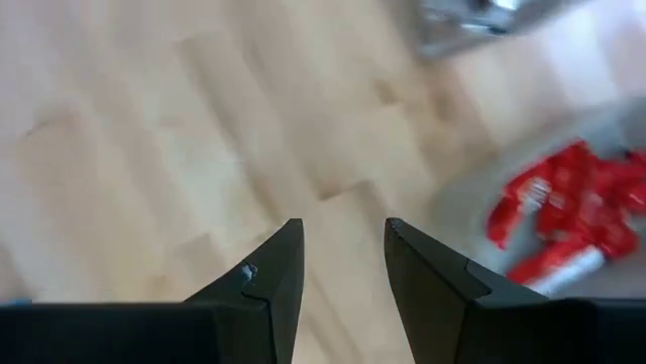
* **jaw tip to the grey bin at (x=611, y=125) distance:** 28.2 cm
